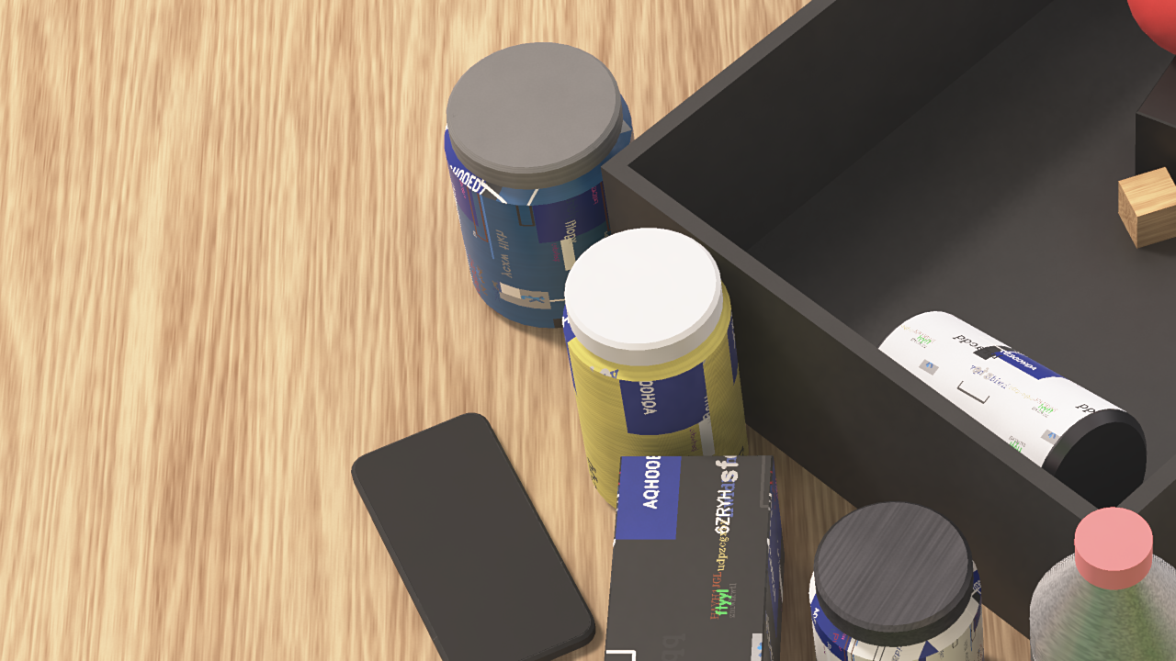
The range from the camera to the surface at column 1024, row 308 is 5.7 ft.
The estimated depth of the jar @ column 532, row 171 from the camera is 5.5 ft.
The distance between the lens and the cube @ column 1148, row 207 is 5.7 ft.
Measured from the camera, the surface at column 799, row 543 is 5.5 ft away.
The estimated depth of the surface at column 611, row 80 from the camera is 5.6 ft.
